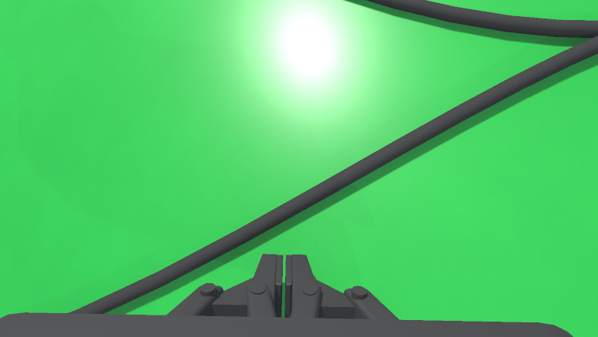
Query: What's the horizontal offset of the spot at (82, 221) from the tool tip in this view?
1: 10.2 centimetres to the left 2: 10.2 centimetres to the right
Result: 1
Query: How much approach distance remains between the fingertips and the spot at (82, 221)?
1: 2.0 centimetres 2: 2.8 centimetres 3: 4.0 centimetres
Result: 3
